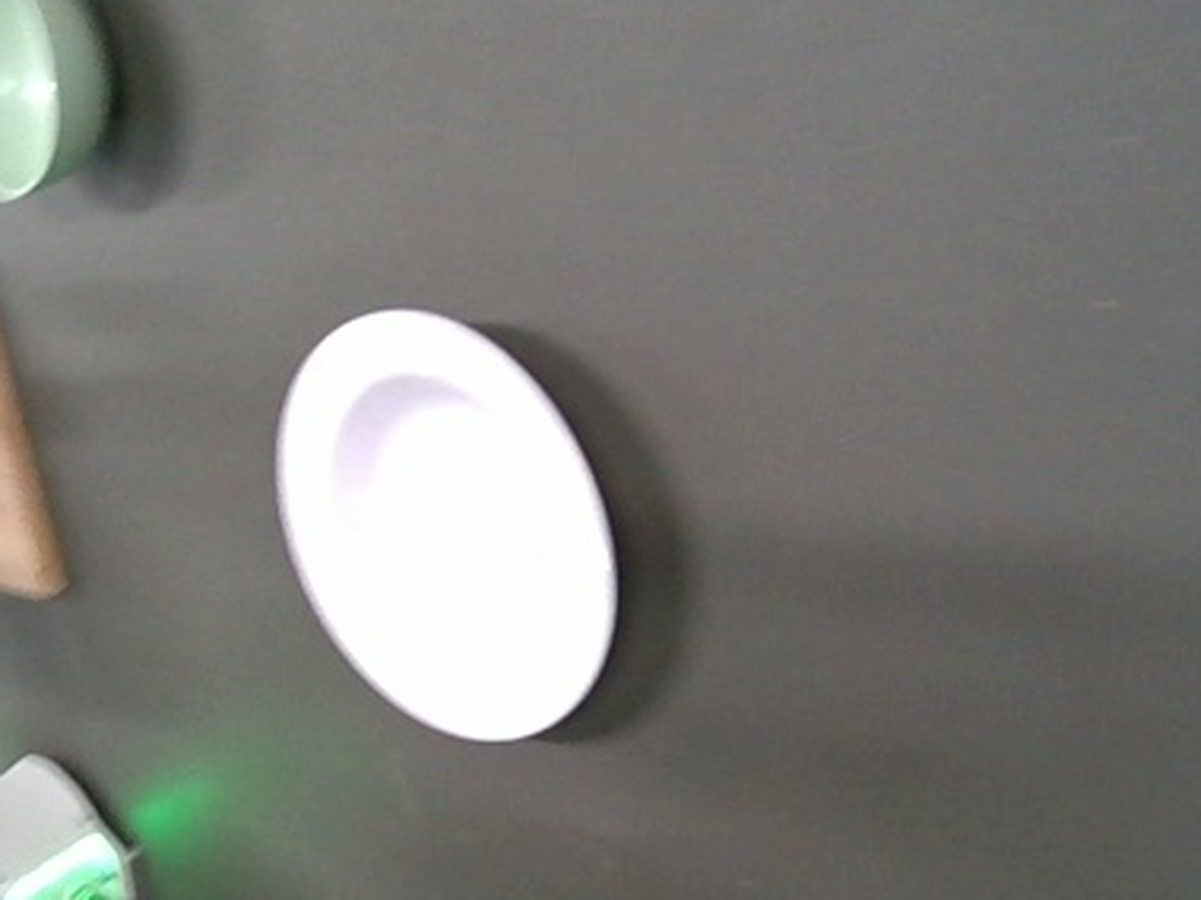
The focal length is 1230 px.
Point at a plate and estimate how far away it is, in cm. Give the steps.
Pixel: (445, 518)
Endpoints: (346, 327), (546, 726)
Span in the image = √((546 - 346)² + (726 - 327)²) = 446 px
Actual span ≈ 21.5 cm
Depth = focal length · actual span / span in the image = 1230 · 21.5 / 446 = 59.3 cm
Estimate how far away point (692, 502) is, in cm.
54.7
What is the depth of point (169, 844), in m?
0.949
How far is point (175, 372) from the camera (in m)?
0.732
